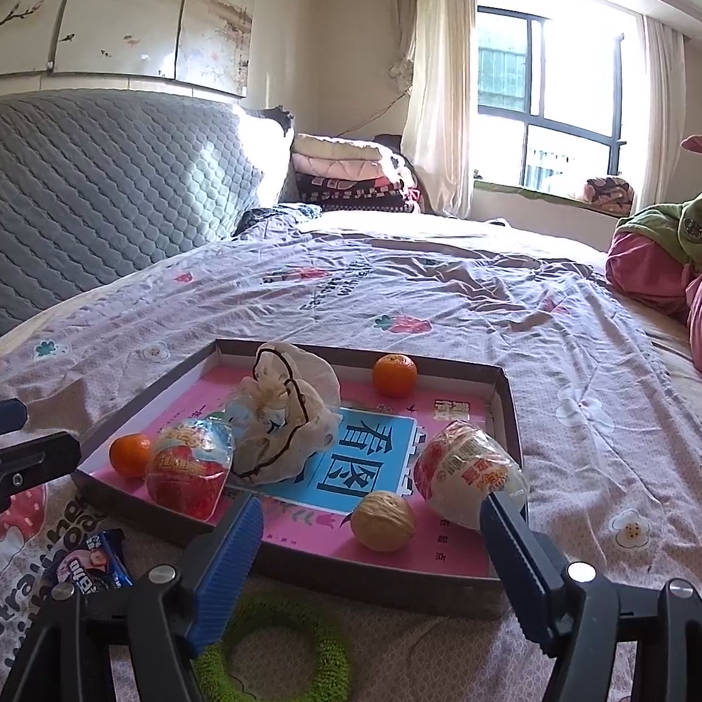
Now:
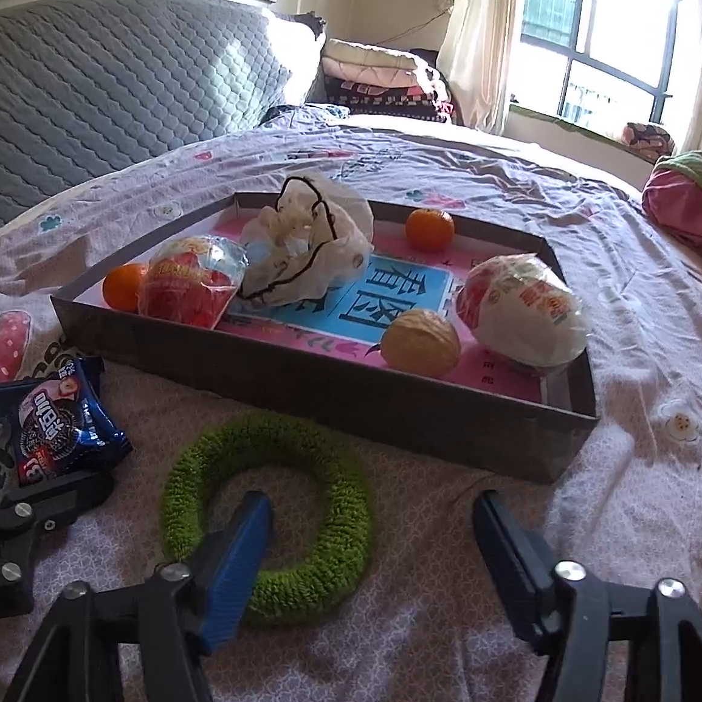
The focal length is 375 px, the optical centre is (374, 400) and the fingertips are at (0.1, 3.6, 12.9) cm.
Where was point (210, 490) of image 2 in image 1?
[229, 646]
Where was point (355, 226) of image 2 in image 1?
[323, 404]
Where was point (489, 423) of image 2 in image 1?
[437, 591]
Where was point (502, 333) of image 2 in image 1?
[450, 506]
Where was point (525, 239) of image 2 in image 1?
[484, 372]
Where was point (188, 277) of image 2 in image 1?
[187, 470]
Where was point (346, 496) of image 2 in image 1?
[330, 651]
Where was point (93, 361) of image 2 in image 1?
[115, 532]
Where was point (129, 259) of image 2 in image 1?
[127, 419]
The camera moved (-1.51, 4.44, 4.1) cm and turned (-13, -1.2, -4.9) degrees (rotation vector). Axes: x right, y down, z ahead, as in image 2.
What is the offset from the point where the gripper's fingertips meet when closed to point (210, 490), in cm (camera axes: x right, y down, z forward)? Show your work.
Match in image 1: (229, 646)
Lens distortion: too large to triangulate
Depth ≈ 12.4 cm
Right of the camera ≈ -5.9 cm
Down from the camera ≈ 3.3 cm
From the fingertips = (right, down, depth) − fingertips = (-5.9, 3.3, 12.4) − (0.1, 3.6, 12.9) = (-6.0, -0.3, -0.5) cm
Between the fingers? no
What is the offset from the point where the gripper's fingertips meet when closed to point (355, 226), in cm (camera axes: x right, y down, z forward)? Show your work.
Match in image 1: (323, 404)
Lens distortion: too large to triangulate
Depth ≈ 19.7 cm
Right of the camera ≈ -1.1 cm
Down from the camera ≈ -9.9 cm
From the fingertips = (right, down, depth) − fingertips = (-1.1, -9.9, 19.7) − (0.1, 3.6, 12.9) = (-1.2, -13.5, 6.8) cm
Between the fingers? no
